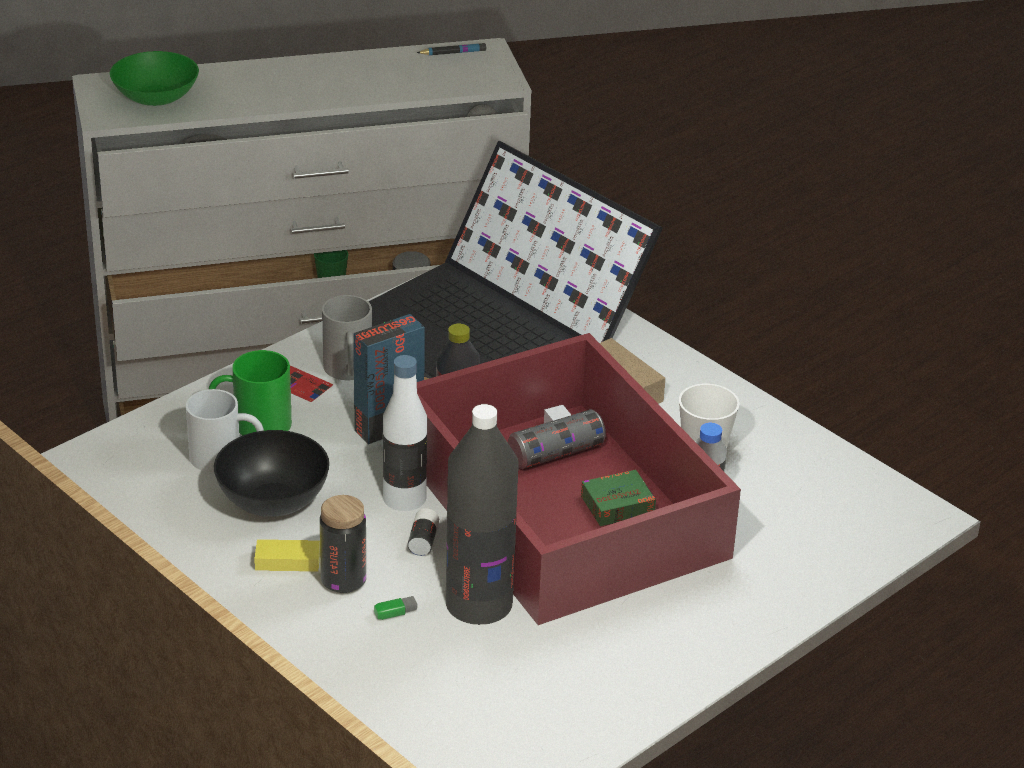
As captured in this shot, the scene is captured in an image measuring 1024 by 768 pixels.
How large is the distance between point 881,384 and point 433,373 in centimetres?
176.0

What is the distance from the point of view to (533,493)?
3111 mm

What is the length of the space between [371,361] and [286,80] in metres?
1.285

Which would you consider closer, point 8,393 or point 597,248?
point 597,248

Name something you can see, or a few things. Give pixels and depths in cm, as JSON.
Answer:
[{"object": "box", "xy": [379, 369], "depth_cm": 312.8}, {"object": "jar", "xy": [343, 544], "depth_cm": 287.9}]

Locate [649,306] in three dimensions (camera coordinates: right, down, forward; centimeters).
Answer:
(30.9, -17.4, 503.8)

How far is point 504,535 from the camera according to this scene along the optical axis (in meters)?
2.820

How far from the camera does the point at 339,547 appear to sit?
288.2 centimetres

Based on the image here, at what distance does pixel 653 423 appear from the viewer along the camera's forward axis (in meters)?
3.092

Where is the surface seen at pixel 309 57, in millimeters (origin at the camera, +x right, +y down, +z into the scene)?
(-391, -631, 4329)

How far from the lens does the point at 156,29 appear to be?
5778 mm

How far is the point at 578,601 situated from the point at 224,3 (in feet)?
10.650

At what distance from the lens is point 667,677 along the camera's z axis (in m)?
2.825

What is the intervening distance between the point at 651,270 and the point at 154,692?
2555mm

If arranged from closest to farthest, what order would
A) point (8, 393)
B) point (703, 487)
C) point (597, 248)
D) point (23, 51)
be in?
1. point (703, 487)
2. point (597, 248)
3. point (8, 393)
4. point (23, 51)

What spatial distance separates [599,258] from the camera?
3.390m

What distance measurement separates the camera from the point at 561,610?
2902 mm

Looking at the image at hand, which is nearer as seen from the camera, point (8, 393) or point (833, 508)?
point (833, 508)
